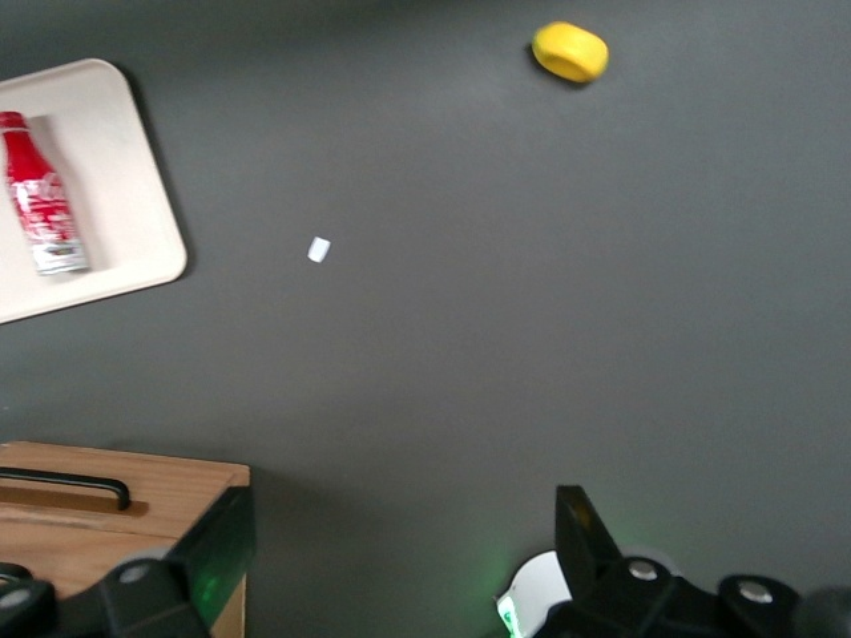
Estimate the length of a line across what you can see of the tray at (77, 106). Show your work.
Real size ≈ 27.5 cm
Edge pixels: (40, 72), (96, 299)
Size in pixels = √((96 - 40)² + (299 - 72)²) = 234 px
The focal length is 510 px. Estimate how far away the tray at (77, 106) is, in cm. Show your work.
Distance = focal length · real size / size in pixels = 510 · 27.5 / 234 = 59.9 cm
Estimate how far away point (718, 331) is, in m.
0.683
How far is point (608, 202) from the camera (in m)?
0.647
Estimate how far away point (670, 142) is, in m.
0.634
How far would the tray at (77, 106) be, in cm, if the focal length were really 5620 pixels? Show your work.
Distance = focal length · real size / size in pixels = 5620 · 27.5 / 234 = 660.5 cm
